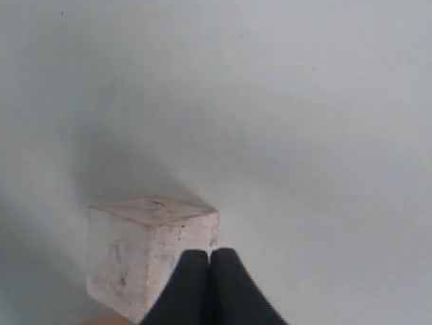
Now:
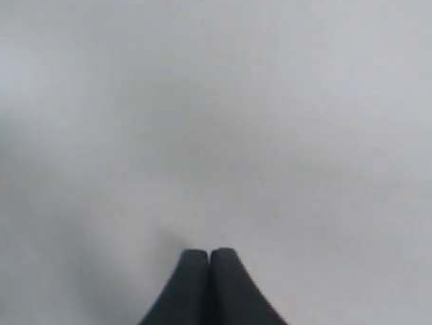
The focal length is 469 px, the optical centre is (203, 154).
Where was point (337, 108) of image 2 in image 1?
[247, 27]
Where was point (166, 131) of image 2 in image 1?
[58, 51]
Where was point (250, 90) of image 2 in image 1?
[156, 5]
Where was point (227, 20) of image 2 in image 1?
out of view
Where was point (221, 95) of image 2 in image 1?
[124, 10]
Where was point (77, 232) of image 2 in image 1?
out of view
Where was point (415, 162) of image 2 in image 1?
[321, 84]
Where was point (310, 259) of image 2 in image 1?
[208, 188]
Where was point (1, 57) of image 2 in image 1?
out of view
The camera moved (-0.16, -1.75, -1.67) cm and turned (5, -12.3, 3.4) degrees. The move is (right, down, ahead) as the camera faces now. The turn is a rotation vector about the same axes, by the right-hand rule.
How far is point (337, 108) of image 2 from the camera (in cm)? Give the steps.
In image 1: (247, 27)
Lens distortion: small
With the camera's turn undone = (247, 27) rotated by (-5, 12.3, -3.4) degrees = (344, 60)
Parallax in y = 60 - 108 = -48 px
Pixels from centre = 60 - 154 = -94 px
Depth = (focal length * move down - pixels from centre * move ahead) / parallax = (469 * (-1.75) - (-94) * (-1.67)) / (-48) = (-820.75 - 156.98) / (-48) = -977.73 / (-48) = 20.4 cm
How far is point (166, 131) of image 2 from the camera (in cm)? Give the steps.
In image 1: (58, 51)
Lens distortion: small
With the camera's turn undone = (58, 51) rotated by (-5, 12.3, -3.4) degrees = (160, 102)
Parallax in y = 102 - 131 = -29 px
Pixels from centre = 102 - 154 = -52 px
Depth = (focal length * move down - pixels from centre * move ahead) / parallax = (469 * (-1.75) - (-52) * (-1.67)) / (-29) = (-820.75 - 86.84) / (-29) = -907.59 / (-29) = 31.3 cm
